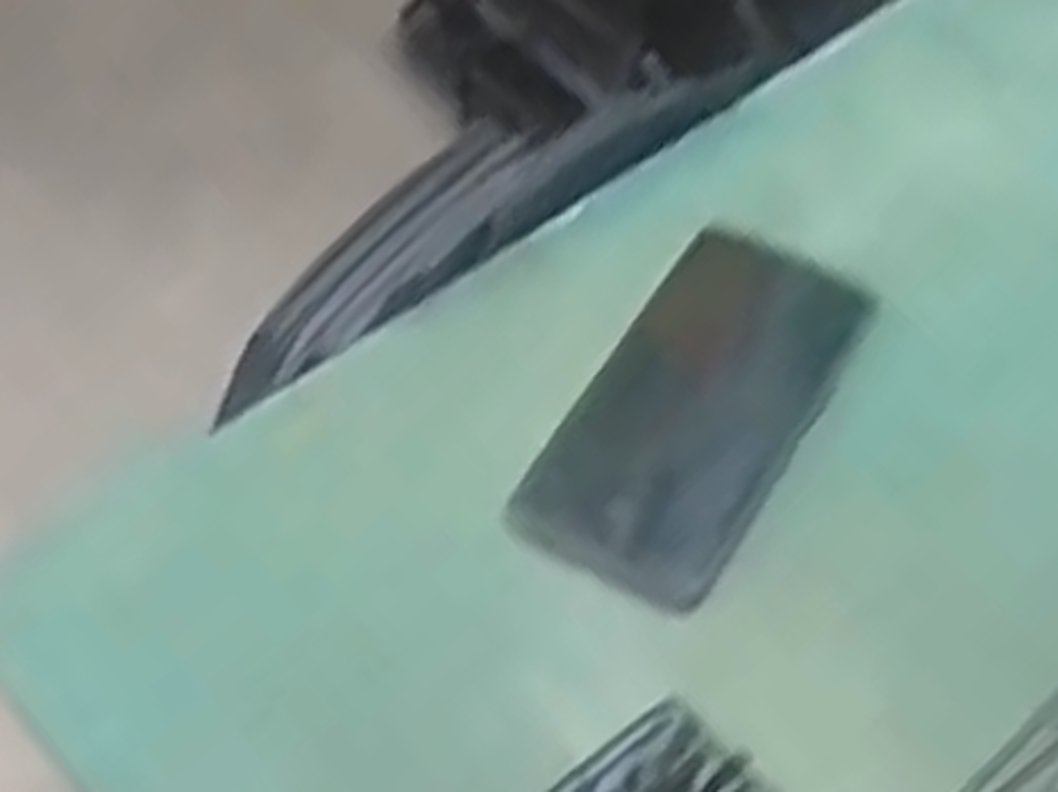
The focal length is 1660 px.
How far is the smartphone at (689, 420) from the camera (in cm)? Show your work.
Edges: (790, 254), (593, 574)
Physical span parallel to the image plane ≈ 13.7 cm
Span in pixels = √((790 - 593)² + (574 - 254)²) = 376 px
Depth = focal length · physical span / span in pixels = 1660 · 13.7 / 376 = 60.5 cm
